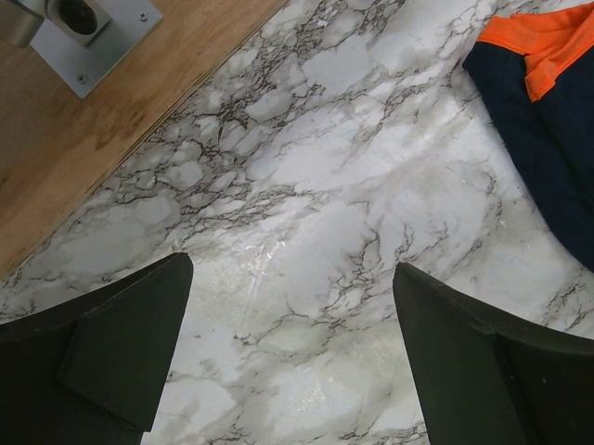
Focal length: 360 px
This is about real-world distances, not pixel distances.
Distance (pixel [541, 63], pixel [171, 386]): 38.9 cm
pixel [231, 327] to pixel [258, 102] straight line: 19.4 cm
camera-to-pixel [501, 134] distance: 29.2 cm
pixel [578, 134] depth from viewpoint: 27.2 cm
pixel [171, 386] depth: 31.1 cm
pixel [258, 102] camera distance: 31.3 cm
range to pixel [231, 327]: 30.8 cm
